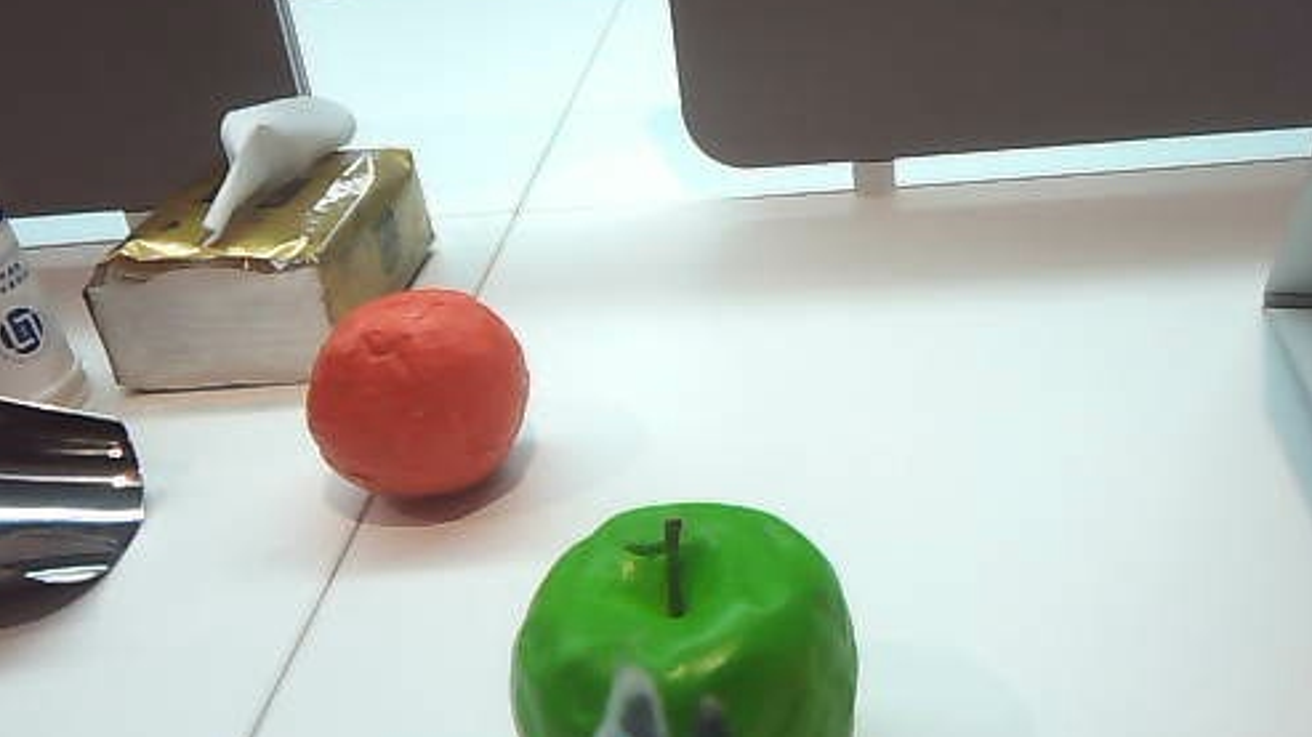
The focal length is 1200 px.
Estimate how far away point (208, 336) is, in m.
0.501
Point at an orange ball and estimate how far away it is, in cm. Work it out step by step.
Pixel: (419, 384)
Edge pixels: (310, 393), (525, 393)
Apparent size = 525 - 310 = 215 px
Physical size ~ 6.9 cm
Depth = focal length * physical size / apparent size = 1200 * 6.9 / 215 = 38.5 cm
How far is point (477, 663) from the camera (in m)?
0.351
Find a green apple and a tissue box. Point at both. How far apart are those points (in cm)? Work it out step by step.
Green apple: pixel (714, 597), depth ~ 26.3 cm
Tissue box: pixel (240, 309), depth ~ 49.5 cm
Difference across the image ~ 21.4 cm
Depth difference = 49.5 - 26.3 = 23.2 cm
Total distance = sqrt(difference across the image**2 + depth difference**2) = sqrt(21.4**2 + 23.2**2) = 31.6 cm
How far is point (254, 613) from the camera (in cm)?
37.9
